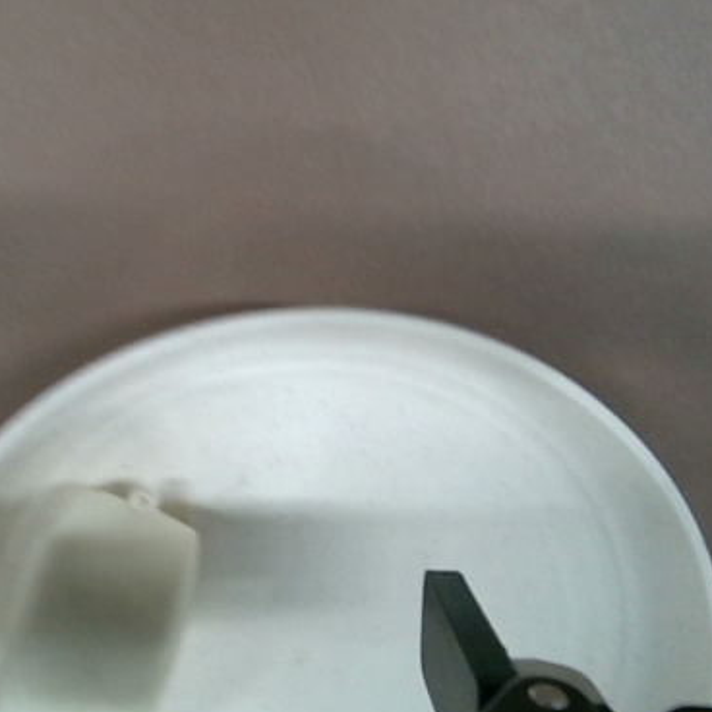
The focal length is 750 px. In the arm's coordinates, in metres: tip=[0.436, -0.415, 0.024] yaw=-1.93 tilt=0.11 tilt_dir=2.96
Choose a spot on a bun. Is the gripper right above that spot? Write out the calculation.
Bun: pixel (107, 585)
Where the gripper would land: (203, 584)
Error right in the image ≈ -0.021 m
Error up in the image ≈ 0.004 m
Image right, in the arm's axes = (cos(yaw), sin(yaw)) = (cos(-1.93), sin(-1.93)) = (-0.352, -0.936)
Image up, in the arm's axes = (-sin(yaw), cos(yaw)) = (0.936, -0.352)
Move = error right × image right + error up × image up = -0.021 × (-0.352, -0.936) + 0.004 × (0.936, -0.352) = (0.011, 0.018) m
Goal = tip + move = (0.436, -0.415) + (0.011, 0.018) = (0.447, -0.397) m
Length of the move = √(0.011² + 0.018²) = 0.021 m
Lined up (within 0.02 m)? 0.021 ≥ 0.02, so no
